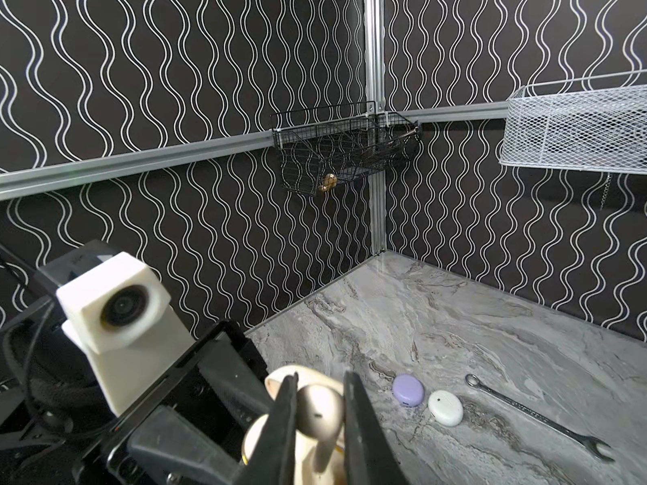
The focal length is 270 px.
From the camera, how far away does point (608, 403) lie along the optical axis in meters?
0.418

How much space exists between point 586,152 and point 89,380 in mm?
646

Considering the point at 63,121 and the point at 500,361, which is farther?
the point at 500,361

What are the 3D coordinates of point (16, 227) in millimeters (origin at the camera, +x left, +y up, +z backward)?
(444, 20, -385)

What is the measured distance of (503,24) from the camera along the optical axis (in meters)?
0.539

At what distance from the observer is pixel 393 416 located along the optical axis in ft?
1.417

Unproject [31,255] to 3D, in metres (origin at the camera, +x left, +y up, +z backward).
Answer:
(0.441, -0.018, -0.403)

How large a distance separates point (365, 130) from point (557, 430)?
0.708 m

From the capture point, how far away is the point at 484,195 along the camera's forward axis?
0.669 metres

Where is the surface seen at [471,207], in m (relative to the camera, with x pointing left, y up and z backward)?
(-0.382, 0.086, -0.702)

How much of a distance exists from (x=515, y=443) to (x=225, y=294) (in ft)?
1.888

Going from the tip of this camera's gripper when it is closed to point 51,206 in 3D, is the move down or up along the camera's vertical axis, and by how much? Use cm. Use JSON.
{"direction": "up", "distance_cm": 10.0}

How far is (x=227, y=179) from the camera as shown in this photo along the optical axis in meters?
0.568

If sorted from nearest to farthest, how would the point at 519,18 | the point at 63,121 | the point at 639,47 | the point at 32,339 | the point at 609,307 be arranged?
1. the point at 32,339
2. the point at 63,121
3. the point at 639,47
4. the point at 519,18
5. the point at 609,307

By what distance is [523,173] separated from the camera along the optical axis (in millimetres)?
596

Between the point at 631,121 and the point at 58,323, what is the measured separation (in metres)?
0.690

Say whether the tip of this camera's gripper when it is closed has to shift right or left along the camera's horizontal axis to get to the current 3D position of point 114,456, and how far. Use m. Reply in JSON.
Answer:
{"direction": "left", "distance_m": 0.095}

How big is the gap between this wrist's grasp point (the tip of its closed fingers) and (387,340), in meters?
0.511

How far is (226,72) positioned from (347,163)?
1.228ft

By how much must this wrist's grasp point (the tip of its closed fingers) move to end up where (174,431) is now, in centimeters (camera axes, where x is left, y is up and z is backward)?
(6.8, -3.5, -3.3)

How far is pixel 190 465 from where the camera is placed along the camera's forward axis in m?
0.117

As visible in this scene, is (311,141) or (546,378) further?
(311,141)

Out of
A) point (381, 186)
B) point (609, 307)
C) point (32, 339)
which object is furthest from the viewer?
point (381, 186)

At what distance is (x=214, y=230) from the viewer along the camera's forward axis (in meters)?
0.580

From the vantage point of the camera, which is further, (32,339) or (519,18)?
(519,18)

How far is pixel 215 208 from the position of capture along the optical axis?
568 mm

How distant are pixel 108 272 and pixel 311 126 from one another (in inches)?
24.00
